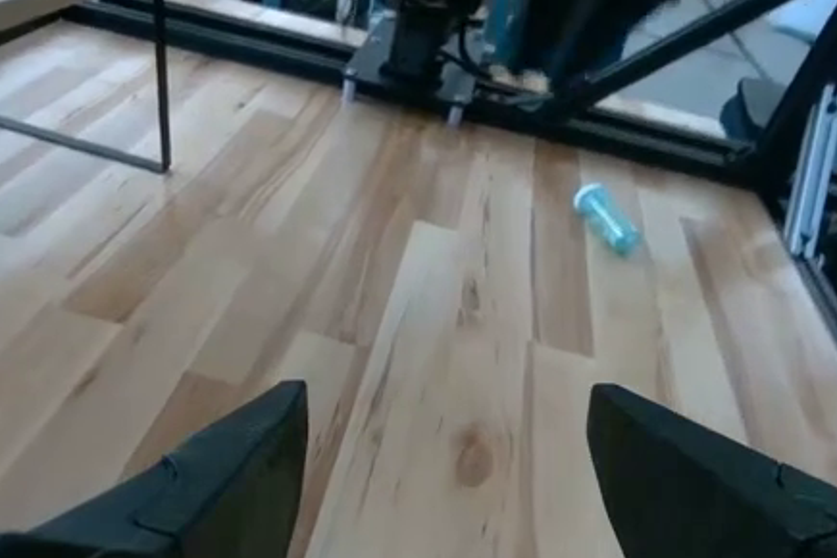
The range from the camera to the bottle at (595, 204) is 502 mm.
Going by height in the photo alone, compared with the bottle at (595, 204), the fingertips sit lower.
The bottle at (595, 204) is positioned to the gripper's right.
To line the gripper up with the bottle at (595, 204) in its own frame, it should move 142 mm right and 40 mm down.
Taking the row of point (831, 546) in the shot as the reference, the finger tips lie above it.
